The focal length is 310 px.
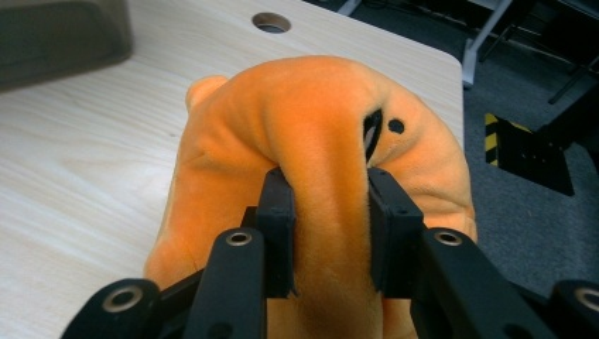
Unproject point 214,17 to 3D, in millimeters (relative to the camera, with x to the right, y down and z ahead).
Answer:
(-102, -183, 368)

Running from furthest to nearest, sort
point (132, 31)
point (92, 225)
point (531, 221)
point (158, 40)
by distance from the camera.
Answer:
point (531, 221) → point (158, 40) → point (132, 31) → point (92, 225)

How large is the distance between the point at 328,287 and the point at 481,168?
1.284 meters

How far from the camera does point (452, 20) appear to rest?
1960mm

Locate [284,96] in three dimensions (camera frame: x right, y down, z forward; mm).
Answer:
(-4, -22, 91)

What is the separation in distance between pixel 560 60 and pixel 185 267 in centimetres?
258.0

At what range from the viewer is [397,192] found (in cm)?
8.2

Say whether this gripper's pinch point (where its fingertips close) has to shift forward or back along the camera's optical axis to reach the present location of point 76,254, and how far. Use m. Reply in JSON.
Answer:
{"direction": "forward", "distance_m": 0.073}

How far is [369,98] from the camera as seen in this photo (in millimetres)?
93

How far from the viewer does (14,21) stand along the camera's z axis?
22.1 cm

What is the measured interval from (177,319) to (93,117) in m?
0.245

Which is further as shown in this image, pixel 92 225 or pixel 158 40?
pixel 158 40

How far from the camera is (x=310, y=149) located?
86 millimetres

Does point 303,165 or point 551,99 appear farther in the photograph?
point 551,99

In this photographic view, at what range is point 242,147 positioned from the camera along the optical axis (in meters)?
0.105

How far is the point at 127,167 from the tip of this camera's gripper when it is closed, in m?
0.178

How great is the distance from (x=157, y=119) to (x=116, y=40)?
0.093 metres

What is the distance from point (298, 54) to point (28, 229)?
0.953 ft

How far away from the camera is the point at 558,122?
1236 millimetres

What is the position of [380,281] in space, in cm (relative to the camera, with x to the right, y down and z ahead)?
(2.1, 2.9, 7.8)

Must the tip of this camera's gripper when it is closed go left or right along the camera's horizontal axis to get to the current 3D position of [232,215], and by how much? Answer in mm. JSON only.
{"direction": "left", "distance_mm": 32}

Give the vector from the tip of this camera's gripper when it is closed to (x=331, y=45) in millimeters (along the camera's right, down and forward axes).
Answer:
(31, -159, 266)

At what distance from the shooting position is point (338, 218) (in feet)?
0.275

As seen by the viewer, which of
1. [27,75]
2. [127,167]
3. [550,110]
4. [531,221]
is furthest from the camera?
[550,110]

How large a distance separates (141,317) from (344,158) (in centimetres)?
5.9

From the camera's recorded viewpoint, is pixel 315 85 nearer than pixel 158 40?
Yes

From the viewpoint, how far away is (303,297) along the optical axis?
8.5cm
